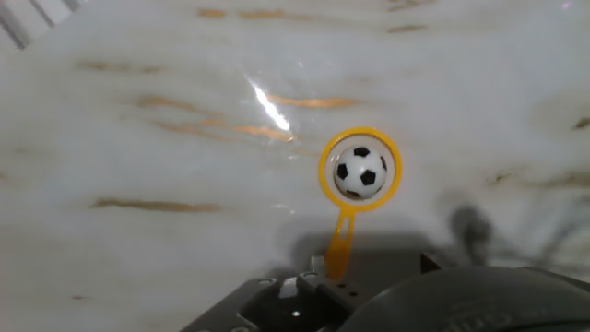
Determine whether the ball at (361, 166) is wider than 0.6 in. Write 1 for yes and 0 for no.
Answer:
1
